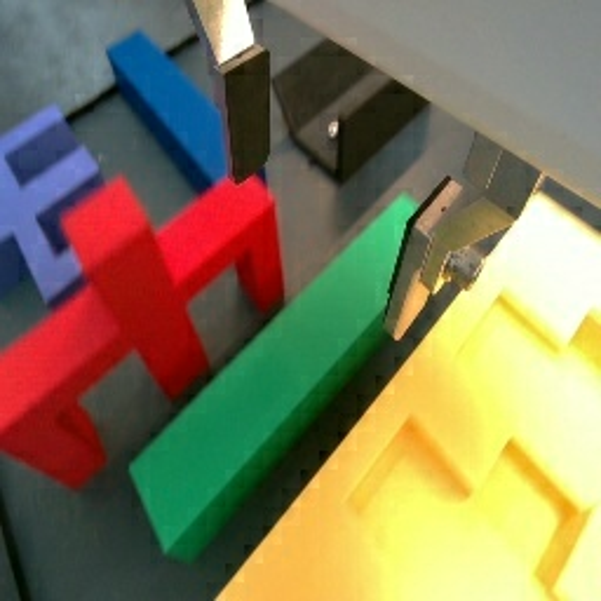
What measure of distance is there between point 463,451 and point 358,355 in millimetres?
73

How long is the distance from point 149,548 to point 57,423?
0.068 meters

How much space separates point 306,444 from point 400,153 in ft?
0.658

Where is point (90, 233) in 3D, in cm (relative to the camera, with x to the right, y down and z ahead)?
(-8.6, -2.2, 15.4)

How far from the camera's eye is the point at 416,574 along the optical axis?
0.471 ft

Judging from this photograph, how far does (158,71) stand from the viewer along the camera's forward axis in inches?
12.51

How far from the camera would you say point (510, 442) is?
0.166 m

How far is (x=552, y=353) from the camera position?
176 millimetres

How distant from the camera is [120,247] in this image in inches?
5.93

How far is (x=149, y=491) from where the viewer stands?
171mm

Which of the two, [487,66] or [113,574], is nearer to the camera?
[487,66]

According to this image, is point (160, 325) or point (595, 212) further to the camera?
point (595, 212)

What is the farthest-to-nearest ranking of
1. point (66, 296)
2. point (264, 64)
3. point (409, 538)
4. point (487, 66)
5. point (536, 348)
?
point (66, 296)
point (536, 348)
point (409, 538)
point (264, 64)
point (487, 66)

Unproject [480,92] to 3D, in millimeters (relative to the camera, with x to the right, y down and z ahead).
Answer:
(33, -28, 64)

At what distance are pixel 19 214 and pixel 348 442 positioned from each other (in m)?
0.262

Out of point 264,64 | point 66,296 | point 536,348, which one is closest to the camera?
point 264,64

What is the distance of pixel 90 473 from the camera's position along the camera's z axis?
210mm

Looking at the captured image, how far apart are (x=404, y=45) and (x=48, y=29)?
39.7cm

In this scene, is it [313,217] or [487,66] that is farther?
[313,217]

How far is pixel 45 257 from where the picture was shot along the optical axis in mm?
244

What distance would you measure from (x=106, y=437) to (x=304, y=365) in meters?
0.127

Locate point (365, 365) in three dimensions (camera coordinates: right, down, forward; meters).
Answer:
(0.045, 0.029, 0.230)

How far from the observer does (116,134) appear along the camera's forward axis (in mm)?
345
